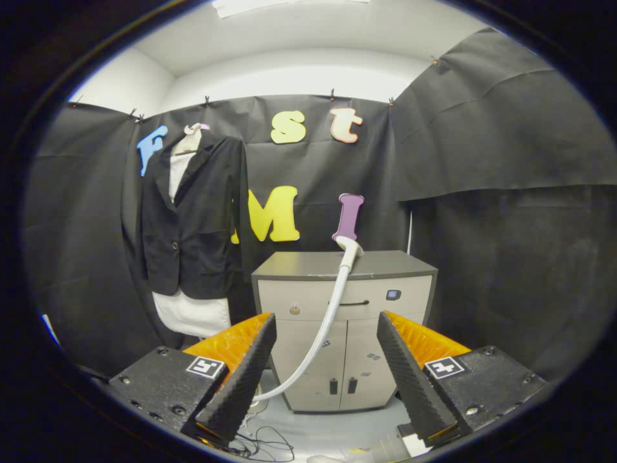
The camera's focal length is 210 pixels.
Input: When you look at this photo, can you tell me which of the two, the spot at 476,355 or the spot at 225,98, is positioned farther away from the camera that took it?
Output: the spot at 225,98
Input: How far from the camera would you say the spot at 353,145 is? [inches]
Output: 40.1in
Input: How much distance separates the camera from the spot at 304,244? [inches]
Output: 40.9in
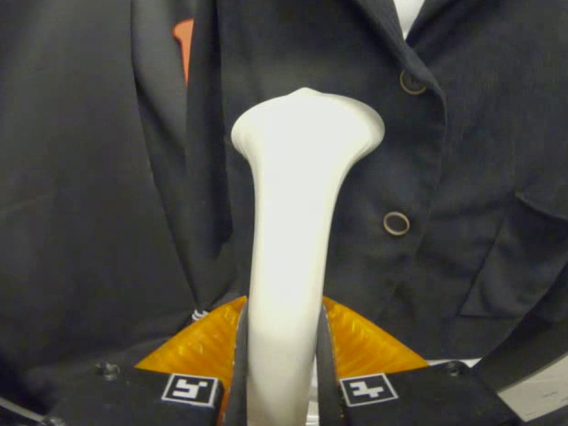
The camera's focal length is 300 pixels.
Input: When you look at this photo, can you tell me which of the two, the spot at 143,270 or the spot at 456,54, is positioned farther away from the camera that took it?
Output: the spot at 143,270
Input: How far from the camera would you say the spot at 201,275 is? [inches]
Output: 50.6in
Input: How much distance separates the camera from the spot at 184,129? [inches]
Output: 28.4in
